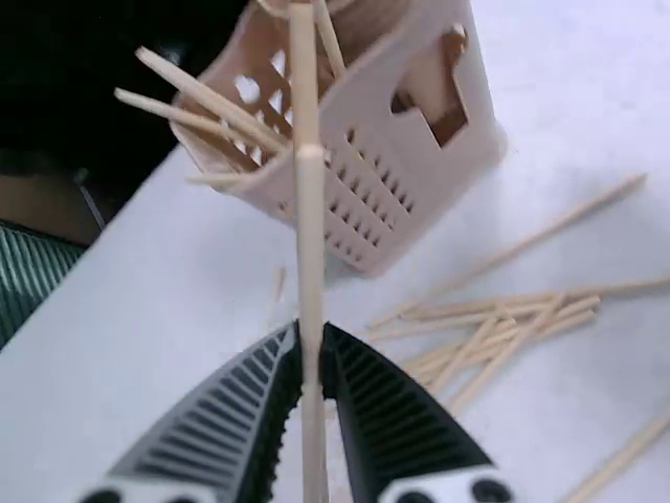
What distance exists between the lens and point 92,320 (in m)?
0.50

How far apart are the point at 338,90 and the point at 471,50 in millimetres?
81

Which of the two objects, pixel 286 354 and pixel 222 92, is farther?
pixel 222 92

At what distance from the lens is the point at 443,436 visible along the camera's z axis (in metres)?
0.09

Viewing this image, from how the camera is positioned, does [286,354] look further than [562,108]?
No

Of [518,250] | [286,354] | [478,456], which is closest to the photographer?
[478,456]

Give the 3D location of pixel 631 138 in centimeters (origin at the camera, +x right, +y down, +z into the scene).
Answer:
(17.4, -6.7, 27.9)

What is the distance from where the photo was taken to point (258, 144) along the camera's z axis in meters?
0.28

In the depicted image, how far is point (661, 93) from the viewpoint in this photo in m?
0.28

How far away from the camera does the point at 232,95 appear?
0.934 ft

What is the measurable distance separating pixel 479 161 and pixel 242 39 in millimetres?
170

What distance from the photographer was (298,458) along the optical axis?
0.34m

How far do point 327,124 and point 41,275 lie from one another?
3.363 feet

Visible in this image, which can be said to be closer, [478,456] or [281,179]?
[478,456]

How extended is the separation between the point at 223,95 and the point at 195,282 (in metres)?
0.21

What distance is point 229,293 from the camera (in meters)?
0.41

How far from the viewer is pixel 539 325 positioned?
11.11 inches

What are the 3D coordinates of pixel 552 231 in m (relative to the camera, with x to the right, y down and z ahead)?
(0.132, -0.014, 0.290)

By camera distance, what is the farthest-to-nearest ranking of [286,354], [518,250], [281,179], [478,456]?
1. [518,250]
2. [281,179]
3. [286,354]
4. [478,456]

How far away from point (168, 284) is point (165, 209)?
7.9 cm

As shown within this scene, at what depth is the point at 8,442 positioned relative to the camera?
52.6cm

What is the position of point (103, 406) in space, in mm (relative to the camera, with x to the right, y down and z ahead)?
(-227, 148, 461)

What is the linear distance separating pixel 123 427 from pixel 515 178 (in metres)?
0.40
